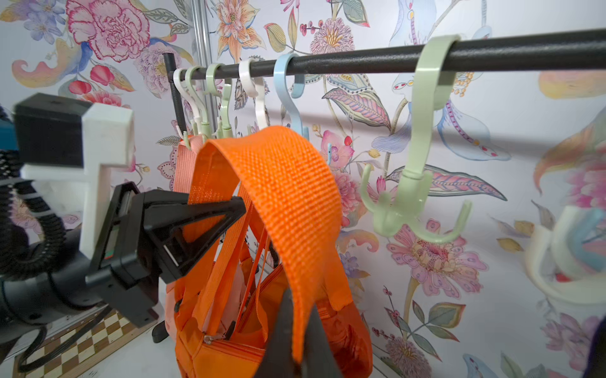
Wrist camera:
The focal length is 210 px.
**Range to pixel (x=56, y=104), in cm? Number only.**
11.1

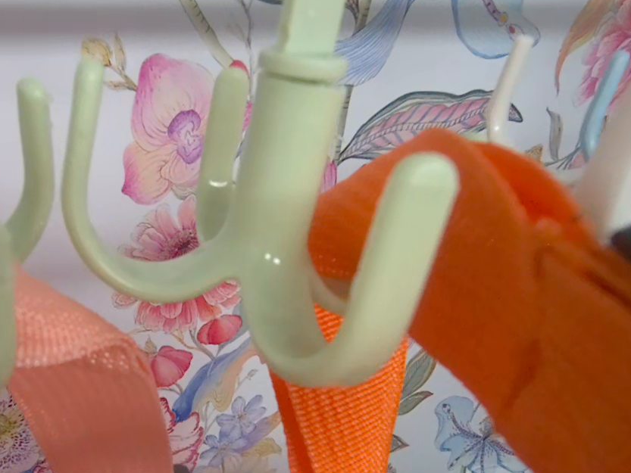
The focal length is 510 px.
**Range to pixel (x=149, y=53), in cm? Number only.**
29.3

